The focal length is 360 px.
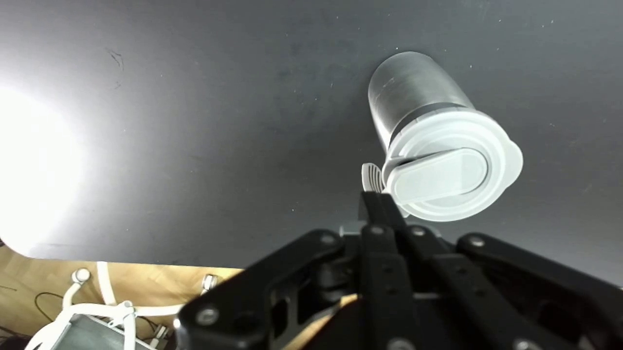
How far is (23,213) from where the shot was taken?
62.4cm

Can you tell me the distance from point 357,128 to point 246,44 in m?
0.184

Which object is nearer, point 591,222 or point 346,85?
point 346,85

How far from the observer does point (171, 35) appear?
46.0cm

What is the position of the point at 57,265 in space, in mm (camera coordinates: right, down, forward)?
(-1239, 431, 1732)

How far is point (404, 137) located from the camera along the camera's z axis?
0.817 feet

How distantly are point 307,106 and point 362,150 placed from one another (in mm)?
101

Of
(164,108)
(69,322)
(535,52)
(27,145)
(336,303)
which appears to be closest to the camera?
(336,303)

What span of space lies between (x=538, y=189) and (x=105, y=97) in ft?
2.073

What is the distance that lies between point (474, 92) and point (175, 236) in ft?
1.693

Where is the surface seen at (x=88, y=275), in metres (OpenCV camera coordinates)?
(-1.054, 0.465, 1.674)

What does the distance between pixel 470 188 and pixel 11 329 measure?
263.7cm

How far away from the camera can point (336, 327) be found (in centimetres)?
8.5

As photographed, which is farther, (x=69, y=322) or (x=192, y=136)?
(x=69, y=322)

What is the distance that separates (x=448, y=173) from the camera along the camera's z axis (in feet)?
0.818

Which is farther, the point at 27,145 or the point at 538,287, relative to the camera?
the point at 27,145

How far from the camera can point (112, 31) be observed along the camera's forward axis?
46.5cm

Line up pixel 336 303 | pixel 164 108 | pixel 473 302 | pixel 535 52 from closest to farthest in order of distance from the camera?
pixel 473 302 < pixel 336 303 < pixel 535 52 < pixel 164 108

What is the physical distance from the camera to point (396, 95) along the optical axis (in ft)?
1.059

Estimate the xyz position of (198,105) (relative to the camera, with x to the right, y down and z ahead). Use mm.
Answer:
(-161, -100, 501)

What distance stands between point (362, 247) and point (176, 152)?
1.580 feet

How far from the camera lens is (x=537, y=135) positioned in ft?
1.563

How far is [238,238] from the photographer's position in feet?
1.988
